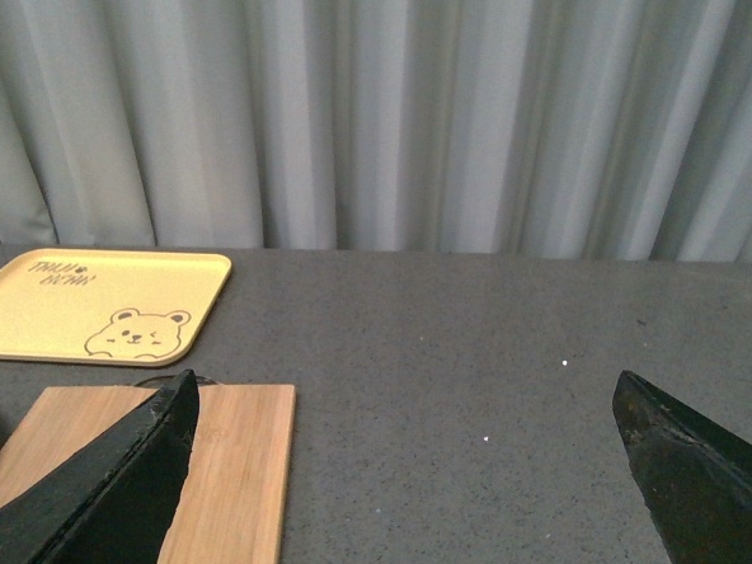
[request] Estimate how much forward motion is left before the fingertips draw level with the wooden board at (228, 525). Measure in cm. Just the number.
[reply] 14.1
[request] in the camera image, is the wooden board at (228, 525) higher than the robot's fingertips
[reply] no
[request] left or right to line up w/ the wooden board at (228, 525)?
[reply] left
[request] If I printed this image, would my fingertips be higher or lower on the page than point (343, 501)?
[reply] higher
